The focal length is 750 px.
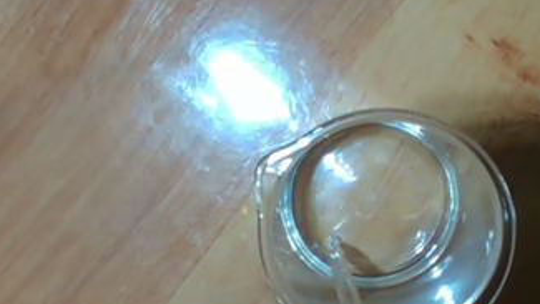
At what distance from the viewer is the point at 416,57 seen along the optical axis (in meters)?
0.336

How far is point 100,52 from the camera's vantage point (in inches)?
13.61

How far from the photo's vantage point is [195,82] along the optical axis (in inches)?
13.50

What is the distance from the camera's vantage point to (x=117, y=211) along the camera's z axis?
0.348 m

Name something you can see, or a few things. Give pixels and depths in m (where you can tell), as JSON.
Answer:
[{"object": "tumbler", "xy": [472, 211], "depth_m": 0.320}, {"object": "dropper", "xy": [346, 298]}]

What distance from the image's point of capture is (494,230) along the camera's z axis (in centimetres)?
31.3

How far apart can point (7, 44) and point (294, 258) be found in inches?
6.50

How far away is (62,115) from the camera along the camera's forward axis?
34.8 cm

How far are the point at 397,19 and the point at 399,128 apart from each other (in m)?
0.048

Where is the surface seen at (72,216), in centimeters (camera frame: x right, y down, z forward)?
(-9.3, 3.0, 35.0)

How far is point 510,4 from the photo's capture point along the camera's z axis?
0.332 metres

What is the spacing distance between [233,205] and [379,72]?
0.290ft

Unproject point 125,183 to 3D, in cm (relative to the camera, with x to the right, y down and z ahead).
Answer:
(-6.7, 1.5, 34.7)

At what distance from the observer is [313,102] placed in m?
0.339

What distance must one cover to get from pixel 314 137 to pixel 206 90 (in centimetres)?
5.4
